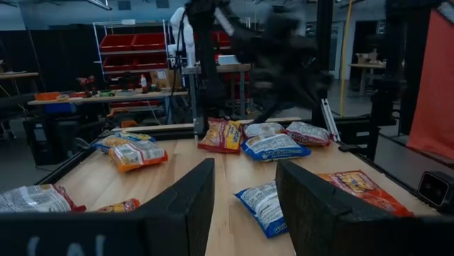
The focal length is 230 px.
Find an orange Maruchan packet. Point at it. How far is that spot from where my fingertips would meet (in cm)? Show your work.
Where the fingertips would meet: at (250, 170), depth ≈ 11.0 cm
Orange Maruchan packet: at (220, 141), depth ≈ 64.0 cm
Ahead = object depth - fingertip depth = 64.0 - 11.0 = 53.0 cm
Right of the fingertips ≈ -3.4 cm
Down from the fingertips ≈ 1.3 cm
Straight-line distance = √(ahead² + right² + down²) = √(53.0² + (-3.4)² + 1.3²) = 53.1 cm
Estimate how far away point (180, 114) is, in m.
3.105
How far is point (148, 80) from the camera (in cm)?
333.9
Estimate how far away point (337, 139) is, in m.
0.689
